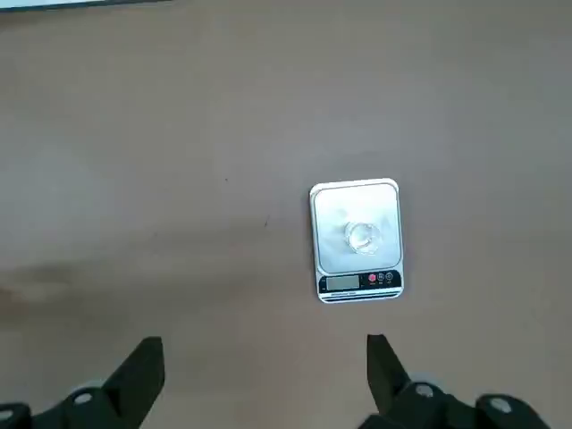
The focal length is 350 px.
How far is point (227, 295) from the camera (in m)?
0.605
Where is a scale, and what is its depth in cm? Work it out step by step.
Pixel: (356, 222)
Opposite edges: (353, 181), (361, 299)
Span in pixels = √((361 - 353)² + (299 - 181)²) = 118 px
Real span ≈ 20.3 cm
Distance from the camera = focal length × real span / span in pixels = 350 × 20.3 / 118 = 60.2 cm
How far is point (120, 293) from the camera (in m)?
0.605
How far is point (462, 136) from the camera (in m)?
0.584
